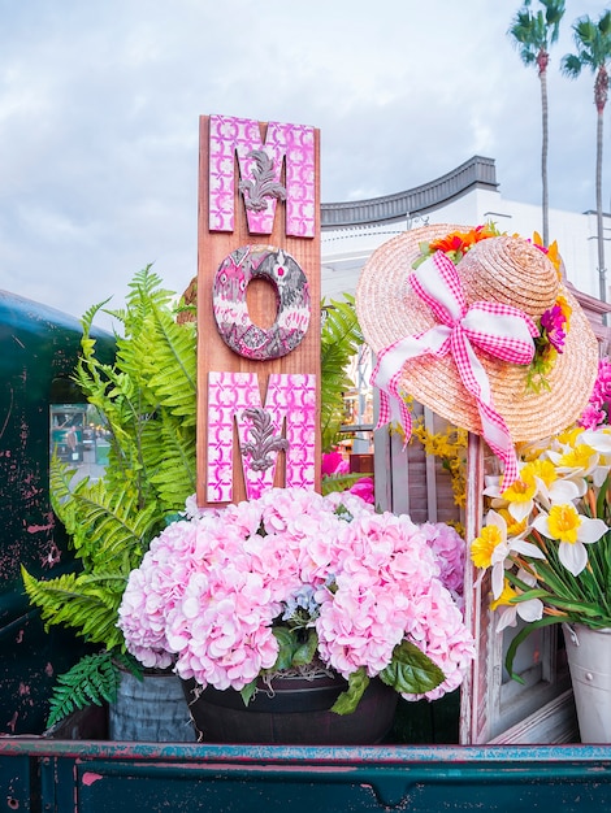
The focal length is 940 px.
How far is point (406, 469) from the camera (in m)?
1.741
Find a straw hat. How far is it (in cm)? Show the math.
Position in the image: (481, 283)
Endpoints: (369, 260), (585, 400)
Span in pixels = √((585 − 369)² + (400 − 260)²) = 257 px
Actual span ≈ 39.9 cm
Depth = focal length × actual span / span in pixels = 940 × 39.9 / 257 = 145.9 cm
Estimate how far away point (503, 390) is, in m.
1.453
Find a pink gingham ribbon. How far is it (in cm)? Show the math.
Position in the image: (460, 344)
Endpoints: (434, 253), (505, 485)
Span in pixels = √((505 − 434)² + (485 − 253)²) = 243 px
Actual span ≈ 36.3 cm
Depth = focal length × actual span / span in pixels = 940 × 36.3 / 243 = 140.4 cm
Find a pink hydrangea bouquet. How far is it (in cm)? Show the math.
Position in the image: (300, 598)
Endpoints: (126, 587), (456, 605)
Span in pixels = √((456 − 126)² + (605 − 587)²) = 330 px
Actual span ≈ 46.0 cm
Depth = focal length × actual span / span in pixels = 940 × 46.0 / 330 = 131.0 cm
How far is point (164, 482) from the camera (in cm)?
166.7
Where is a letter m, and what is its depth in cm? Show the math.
Position in the image: (248, 172)
Endpoints: (209, 117), (313, 235)
Span in pixels = √((313 − 209)² + (235 − 117)²) = 157 px
Actual span ≈ 27.9 cm
Depth = focal length × actual span / span in pixels = 940 × 27.9 / 157 = 167.0 cm
